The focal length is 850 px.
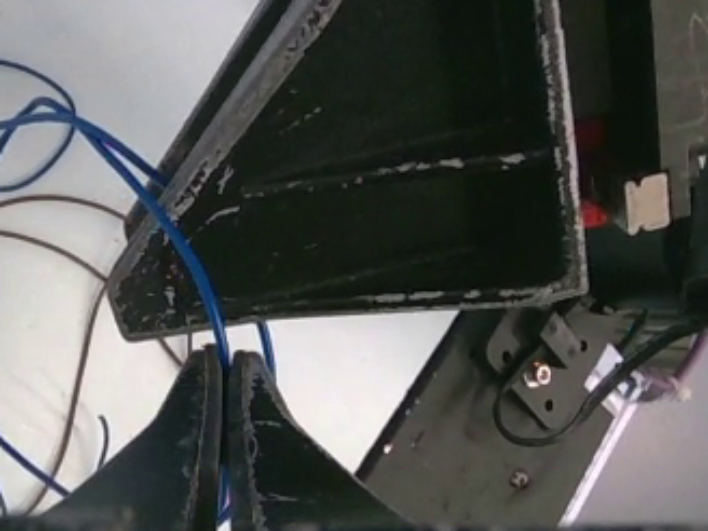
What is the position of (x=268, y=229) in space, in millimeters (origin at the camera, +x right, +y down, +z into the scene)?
(-15, -6, 145)

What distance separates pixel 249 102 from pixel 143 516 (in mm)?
74

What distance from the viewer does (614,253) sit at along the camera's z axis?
0.444 m

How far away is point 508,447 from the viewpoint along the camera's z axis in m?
0.448

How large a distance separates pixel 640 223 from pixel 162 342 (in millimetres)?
238

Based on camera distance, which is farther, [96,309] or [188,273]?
[96,309]

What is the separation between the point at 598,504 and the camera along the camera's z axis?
19.27 inches

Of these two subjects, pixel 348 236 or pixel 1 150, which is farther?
pixel 1 150

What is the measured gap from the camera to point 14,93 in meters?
0.310

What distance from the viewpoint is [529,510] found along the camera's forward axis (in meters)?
0.454

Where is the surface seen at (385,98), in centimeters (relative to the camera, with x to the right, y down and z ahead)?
(0.5, -2.7, 13.7)

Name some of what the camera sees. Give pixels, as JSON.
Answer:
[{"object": "blue cable", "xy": [186, 255]}]

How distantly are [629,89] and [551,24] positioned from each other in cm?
2.1

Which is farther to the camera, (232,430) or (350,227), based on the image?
(350,227)

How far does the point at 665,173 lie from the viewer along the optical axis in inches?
5.51

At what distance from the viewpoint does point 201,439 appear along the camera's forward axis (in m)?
0.101

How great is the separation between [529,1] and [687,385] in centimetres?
46.2

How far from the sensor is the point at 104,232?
1.079 feet
